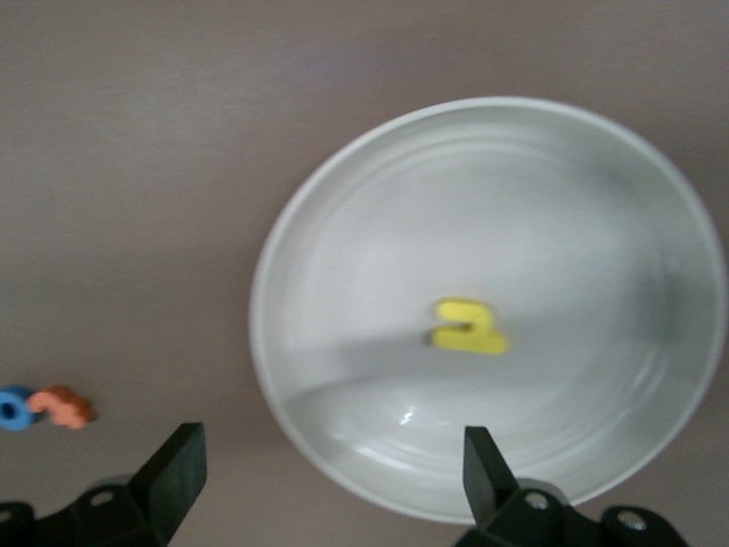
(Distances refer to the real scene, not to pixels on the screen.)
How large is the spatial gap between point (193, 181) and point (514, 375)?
0.590 ft

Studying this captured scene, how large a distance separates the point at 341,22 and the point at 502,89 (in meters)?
0.07

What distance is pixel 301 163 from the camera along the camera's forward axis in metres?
0.20

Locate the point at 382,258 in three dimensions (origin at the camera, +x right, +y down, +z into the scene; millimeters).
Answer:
(7, -8, 203)

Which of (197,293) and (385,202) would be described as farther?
(197,293)

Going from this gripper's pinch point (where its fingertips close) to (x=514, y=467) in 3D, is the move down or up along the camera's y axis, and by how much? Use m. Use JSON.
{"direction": "down", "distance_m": 0.040}

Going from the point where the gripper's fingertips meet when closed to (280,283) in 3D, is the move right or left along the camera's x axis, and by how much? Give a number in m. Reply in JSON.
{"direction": "left", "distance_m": 0.028}

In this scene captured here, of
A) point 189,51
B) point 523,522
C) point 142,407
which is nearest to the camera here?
point 523,522

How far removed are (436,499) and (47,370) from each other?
0.23 metres

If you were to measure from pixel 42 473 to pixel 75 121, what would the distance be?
21.2cm

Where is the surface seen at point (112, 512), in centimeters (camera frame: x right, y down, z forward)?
(-5.9, 5.5, 10.1)

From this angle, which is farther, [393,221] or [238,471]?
[238,471]

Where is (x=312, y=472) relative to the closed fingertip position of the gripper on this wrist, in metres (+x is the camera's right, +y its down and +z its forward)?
(-0.020, 0.052, 0.086)

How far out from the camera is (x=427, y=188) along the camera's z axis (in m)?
0.19

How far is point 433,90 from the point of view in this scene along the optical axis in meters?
0.18

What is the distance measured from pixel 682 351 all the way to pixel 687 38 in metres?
0.13

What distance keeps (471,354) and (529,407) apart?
0.04m

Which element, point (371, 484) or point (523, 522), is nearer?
point (523, 522)

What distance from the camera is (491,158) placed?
0.18 meters

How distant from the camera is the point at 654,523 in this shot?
0.09 m

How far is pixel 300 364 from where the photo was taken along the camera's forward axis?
21.5cm

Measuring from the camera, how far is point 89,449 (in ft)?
0.85

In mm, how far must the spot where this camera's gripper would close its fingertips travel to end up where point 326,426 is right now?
63

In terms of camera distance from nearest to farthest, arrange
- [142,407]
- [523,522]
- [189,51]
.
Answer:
1. [523,522]
2. [189,51]
3. [142,407]

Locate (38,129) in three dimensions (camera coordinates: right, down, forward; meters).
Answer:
(-0.154, -0.068, 0.204)

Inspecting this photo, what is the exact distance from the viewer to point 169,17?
0.608 ft

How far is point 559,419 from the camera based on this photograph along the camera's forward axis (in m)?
0.22
